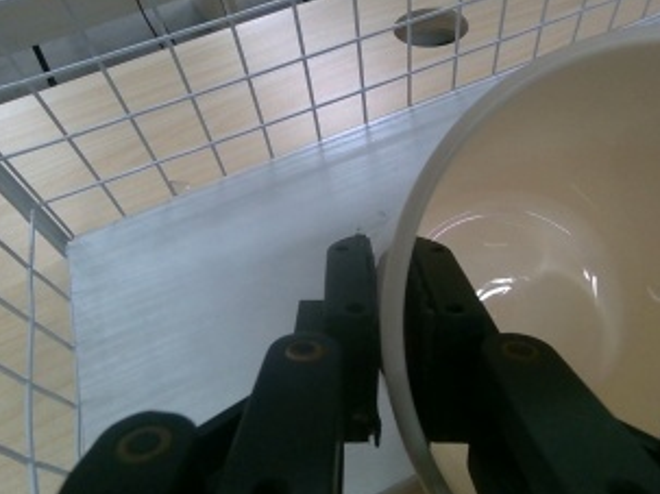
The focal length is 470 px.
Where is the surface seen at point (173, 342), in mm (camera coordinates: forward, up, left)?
(179, -36, 59)

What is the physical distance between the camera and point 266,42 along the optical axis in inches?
12.66

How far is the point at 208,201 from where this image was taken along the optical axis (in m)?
0.220

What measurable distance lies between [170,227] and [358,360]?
15.7cm

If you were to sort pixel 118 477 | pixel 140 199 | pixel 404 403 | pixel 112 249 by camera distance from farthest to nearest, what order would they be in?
1. pixel 140 199
2. pixel 112 249
3. pixel 404 403
4. pixel 118 477

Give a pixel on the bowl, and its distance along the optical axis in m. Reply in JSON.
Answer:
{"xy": [628, 255], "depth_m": 0.155}

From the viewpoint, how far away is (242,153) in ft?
0.835

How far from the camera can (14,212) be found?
0.252 meters

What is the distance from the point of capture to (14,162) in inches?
10.91

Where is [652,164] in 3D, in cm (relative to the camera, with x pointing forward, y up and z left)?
(13.1, 2.3, -9.1)

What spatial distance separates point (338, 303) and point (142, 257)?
14.8 cm

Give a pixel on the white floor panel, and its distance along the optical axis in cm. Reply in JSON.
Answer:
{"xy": [216, 301], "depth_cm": 18.7}

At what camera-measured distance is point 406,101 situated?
10.07 inches

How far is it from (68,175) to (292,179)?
13.5 centimetres

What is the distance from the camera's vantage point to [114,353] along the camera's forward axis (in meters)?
0.179

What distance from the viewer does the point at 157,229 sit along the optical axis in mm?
213

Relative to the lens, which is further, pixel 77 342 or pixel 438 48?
pixel 438 48

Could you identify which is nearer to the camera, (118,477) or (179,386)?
(118,477)

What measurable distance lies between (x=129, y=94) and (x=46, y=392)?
21.1 cm
